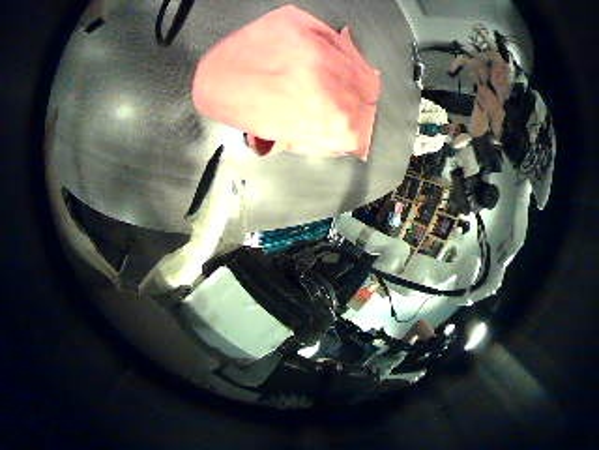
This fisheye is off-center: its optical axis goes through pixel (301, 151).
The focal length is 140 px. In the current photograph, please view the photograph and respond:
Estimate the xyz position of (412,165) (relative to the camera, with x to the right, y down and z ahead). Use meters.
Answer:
(1.868, 0.237, 1.989)

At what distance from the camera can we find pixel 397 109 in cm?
53.8

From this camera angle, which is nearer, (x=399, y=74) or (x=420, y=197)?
(x=399, y=74)

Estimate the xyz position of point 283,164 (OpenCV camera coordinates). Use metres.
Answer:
(-0.033, 0.022, 0.255)

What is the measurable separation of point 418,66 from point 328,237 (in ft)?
3.632

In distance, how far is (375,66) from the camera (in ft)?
1.227

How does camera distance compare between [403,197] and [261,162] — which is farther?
[403,197]

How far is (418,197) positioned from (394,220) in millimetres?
719

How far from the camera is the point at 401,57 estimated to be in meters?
0.511

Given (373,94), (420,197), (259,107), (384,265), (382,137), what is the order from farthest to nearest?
(420,197)
(382,137)
(384,265)
(373,94)
(259,107)

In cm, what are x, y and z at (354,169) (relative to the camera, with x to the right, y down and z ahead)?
(15.7, 5.3, 40.2)

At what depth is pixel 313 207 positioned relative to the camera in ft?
1.082

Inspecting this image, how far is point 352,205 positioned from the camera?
45.0cm

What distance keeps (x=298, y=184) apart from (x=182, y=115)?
23.5cm

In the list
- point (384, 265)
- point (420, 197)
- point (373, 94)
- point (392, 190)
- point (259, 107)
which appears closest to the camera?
point (259, 107)

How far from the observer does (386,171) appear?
576 mm

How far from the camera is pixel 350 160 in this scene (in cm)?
38.1

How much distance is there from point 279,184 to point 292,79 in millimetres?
182

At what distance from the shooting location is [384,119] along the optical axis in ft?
1.525

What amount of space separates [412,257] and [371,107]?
270.9 cm

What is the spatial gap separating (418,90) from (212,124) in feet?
3.921

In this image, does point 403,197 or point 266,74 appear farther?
point 403,197

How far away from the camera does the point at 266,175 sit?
0.239m
